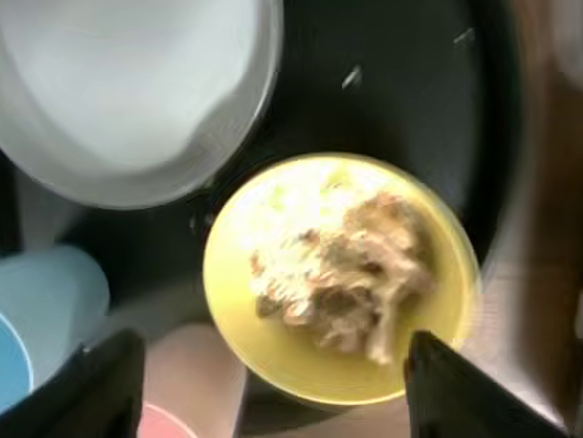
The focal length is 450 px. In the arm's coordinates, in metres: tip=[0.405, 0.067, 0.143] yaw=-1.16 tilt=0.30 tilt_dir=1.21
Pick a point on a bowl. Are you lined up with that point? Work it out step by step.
Bowl: at (449, 284)
Spot straight below the gripper: (331, 202)
Gap right in the picture ≈ 0.054 m
Gap up in the picture ≈ -0.031 m
Picture right, in the arm's axes = (cos(yaw), sin(yaw)) = (cos(-1.16), sin(-1.16)) = (0.399, -0.917)
Picture up, in the arm's axes = (-sin(yaw), cos(yaw)) = (0.917, 0.399)
Move = gap right · picture right + gap up · picture up = 0.054 · (0.399, -0.917) + (-0.031) · (0.917, 0.399) = (-0.007, -0.062) m
New position = tip + move = (0.405, 0.067) + (-0.007, -0.062) = (0.398, 0.005) m
Distance to move = √((-0.007)² + (-0.062)²) = 0.062 m
Lined up (within 0.02 m)? 0.062 ≥ 0.02, so no
